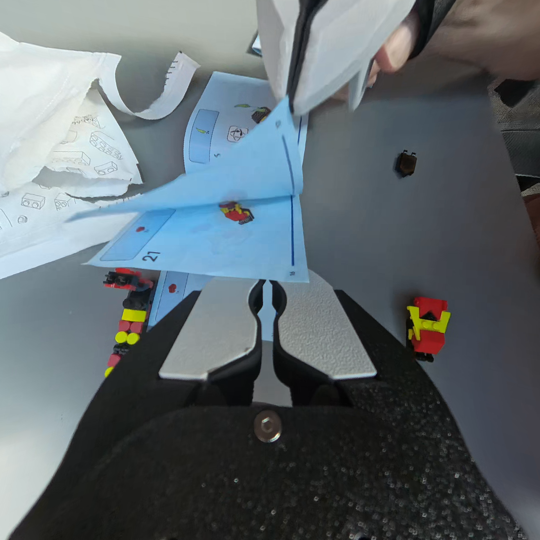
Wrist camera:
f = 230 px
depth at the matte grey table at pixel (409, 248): 20.0 cm
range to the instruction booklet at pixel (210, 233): 11.5 cm
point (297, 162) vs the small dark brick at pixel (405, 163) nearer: point (297, 162)
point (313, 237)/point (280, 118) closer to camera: point (280, 118)
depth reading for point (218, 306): 8.6 cm
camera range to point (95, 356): 16.7 cm
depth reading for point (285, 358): 6.9 cm
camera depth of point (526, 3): 18.1 cm
